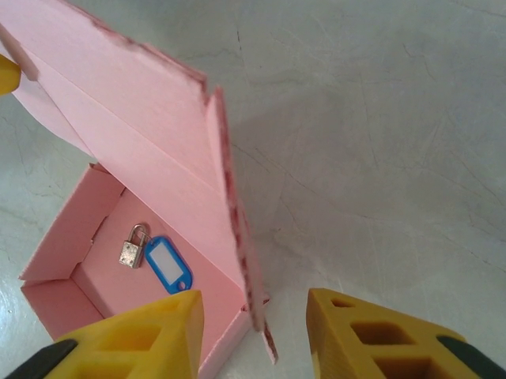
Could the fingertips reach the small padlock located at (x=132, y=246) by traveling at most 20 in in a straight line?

Yes

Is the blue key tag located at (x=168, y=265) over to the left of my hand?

Yes

